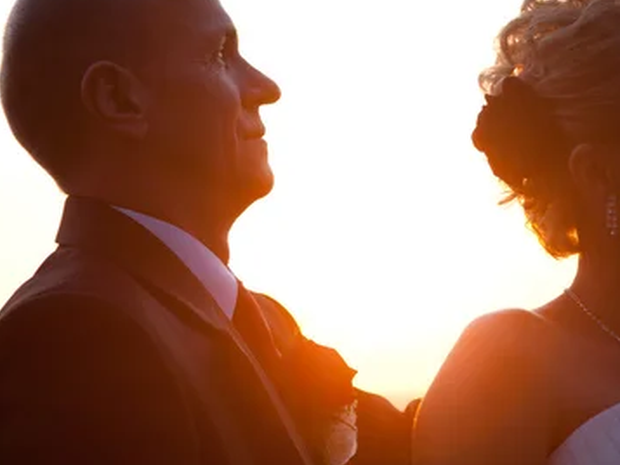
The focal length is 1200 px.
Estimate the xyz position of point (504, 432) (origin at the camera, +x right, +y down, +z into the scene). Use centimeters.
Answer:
(59, 61, 364)

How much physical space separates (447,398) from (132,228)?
132 centimetres

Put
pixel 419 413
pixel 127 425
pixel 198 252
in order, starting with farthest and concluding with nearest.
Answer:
pixel 419 413
pixel 198 252
pixel 127 425

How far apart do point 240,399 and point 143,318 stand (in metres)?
0.30

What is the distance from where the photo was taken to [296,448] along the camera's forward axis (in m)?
2.76

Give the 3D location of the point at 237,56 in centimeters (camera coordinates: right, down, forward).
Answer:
(-19, -45, 310)

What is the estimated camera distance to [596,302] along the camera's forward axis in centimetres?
404

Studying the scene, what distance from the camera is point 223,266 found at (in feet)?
9.78

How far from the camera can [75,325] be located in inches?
101

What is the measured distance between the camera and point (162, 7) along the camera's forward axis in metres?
2.93

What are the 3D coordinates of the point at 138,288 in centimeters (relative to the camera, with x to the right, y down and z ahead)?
(-39, 13, 277)

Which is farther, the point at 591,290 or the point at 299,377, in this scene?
the point at 591,290

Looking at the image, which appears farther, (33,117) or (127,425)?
(33,117)

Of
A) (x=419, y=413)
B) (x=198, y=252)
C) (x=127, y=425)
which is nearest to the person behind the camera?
(x=127, y=425)

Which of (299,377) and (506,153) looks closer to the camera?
(299,377)

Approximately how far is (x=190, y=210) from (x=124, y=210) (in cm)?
16

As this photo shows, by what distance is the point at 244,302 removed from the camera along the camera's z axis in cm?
304

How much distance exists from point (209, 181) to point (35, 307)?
0.58 m

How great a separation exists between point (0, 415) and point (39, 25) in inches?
38.3

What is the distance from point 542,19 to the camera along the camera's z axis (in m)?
4.04

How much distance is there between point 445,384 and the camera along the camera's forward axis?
3.77m

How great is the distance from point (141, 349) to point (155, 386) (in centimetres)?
9

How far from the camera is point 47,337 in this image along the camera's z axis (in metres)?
2.53
